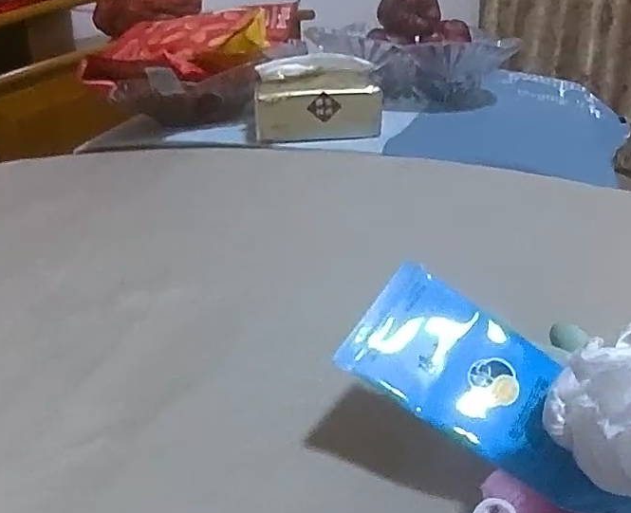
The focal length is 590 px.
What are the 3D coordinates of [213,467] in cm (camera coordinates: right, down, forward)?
(-3.9, 7.8, 20.5)

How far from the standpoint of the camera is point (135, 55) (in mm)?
664

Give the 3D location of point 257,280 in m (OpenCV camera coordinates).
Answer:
(-0.032, 0.013, 0.328)

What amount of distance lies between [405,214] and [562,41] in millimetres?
2120

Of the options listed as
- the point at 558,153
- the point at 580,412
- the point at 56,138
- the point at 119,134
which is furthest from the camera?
the point at 56,138

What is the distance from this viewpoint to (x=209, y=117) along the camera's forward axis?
2.046 ft

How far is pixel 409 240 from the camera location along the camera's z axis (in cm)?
36.5

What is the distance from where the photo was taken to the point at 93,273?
354mm

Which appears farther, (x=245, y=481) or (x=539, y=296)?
(x=539, y=296)

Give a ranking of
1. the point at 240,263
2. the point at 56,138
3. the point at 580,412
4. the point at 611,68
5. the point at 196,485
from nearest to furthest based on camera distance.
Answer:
the point at 580,412, the point at 196,485, the point at 240,263, the point at 56,138, the point at 611,68

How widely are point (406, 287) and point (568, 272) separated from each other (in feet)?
0.57

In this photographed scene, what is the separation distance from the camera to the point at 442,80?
0.67m

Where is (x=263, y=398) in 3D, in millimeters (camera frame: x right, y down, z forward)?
(-22, 59, 240)

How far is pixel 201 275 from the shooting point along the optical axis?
13.27 inches

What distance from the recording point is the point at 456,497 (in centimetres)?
18.7

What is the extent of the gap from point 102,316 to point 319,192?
7.59 inches

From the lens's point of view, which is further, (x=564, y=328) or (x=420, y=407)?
(x=564, y=328)

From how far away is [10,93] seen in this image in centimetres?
102.7

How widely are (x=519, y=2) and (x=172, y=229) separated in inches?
90.70

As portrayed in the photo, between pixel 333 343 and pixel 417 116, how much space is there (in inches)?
17.31

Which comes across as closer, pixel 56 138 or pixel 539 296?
pixel 539 296

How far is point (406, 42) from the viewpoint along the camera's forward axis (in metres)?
0.69

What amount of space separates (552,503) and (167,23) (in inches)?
29.25
